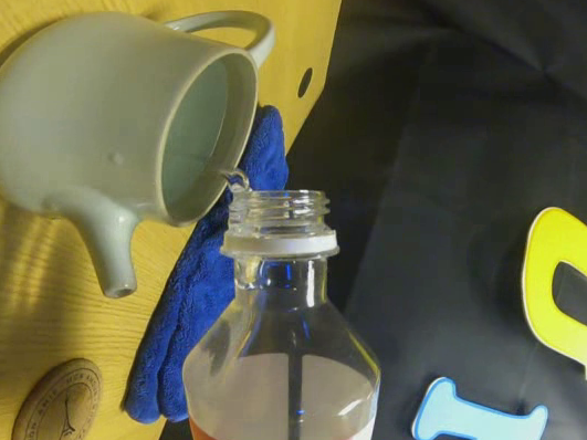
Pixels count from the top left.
Query: depth of point (98, 152)
Result: 7.0 centimeters
Query: depth of point (574, 292)
Result: 58.2 centimeters
Query: depth of point (481, 114)
Result: 63.4 centimeters
Query: depth of point (507, 69)
Result: 63.2 centimeters
Query: depth of point (547, 239)
Result: 59.2 centimeters
